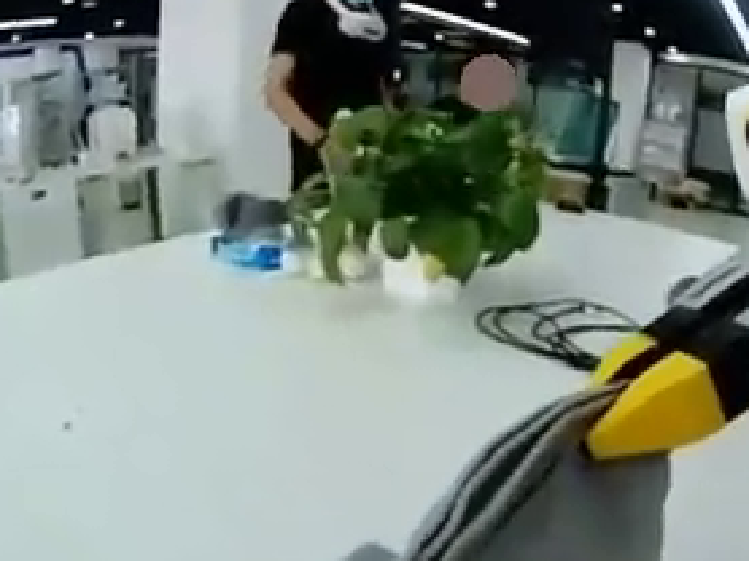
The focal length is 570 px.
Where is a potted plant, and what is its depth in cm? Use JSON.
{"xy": [429, 182], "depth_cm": 71.3}
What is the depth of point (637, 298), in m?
0.95
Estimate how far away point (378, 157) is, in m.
0.75
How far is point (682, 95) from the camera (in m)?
5.67
